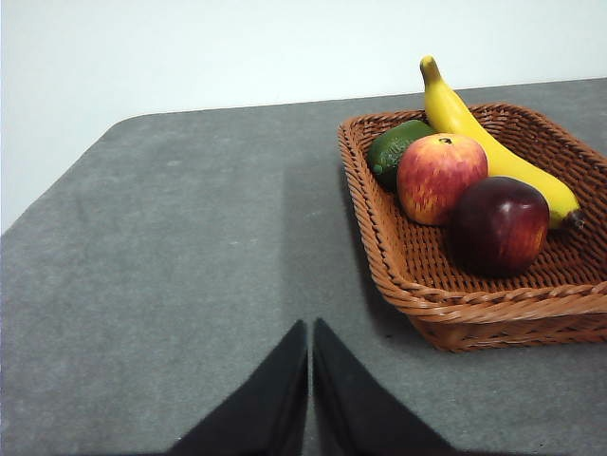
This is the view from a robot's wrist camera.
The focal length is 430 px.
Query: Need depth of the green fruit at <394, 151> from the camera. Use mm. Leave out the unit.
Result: 383
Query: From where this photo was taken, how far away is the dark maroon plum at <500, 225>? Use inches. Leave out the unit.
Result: 10.5
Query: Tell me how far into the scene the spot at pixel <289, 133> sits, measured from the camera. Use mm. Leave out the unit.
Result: 597
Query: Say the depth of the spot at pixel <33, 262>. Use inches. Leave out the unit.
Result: 14.3
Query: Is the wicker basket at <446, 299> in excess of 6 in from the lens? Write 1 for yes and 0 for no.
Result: 1
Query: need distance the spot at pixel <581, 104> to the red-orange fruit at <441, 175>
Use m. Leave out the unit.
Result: 0.443
